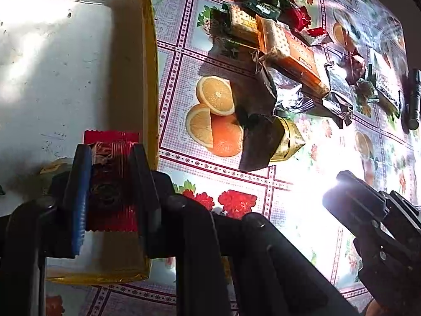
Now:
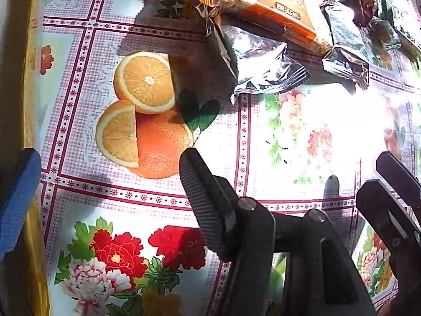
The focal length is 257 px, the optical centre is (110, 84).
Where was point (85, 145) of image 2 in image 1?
[178, 128]
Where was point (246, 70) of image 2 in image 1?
[280, 96]
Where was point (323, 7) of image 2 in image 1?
[326, 66]
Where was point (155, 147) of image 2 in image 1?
[222, 137]
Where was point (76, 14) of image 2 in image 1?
[167, 40]
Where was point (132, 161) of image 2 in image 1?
[209, 143]
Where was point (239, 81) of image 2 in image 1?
[277, 101]
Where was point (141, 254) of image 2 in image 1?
[213, 209]
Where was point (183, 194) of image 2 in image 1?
[238, 169]
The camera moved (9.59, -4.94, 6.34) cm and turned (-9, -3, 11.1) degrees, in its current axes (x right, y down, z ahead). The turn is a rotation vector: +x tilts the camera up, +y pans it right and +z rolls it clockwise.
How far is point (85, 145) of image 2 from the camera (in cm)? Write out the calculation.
Same point in image 1: (178, 128)
Lens distortion: small
Corrected for the turn = (178, 128) rotated by (9, 3, -11.1) degrees = (195, 73)
Parallax in x = 195 - 85 = 110 px
Pixels from centre = 195 - 110 = 85 px
Depth = (focal length * move right - pixels from centre * move ahead) / parallax = (257 * 9.59 - 85 * 6.34) / 110 = (2464.63 - 538.9) / 110 = 1925.73 / 110 = 17.5 cm
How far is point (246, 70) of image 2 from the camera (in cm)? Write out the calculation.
Same point in image 1: (280, 96)
Lens distortion: too large to triangulate
Estimated depth ~ 15.1 cm
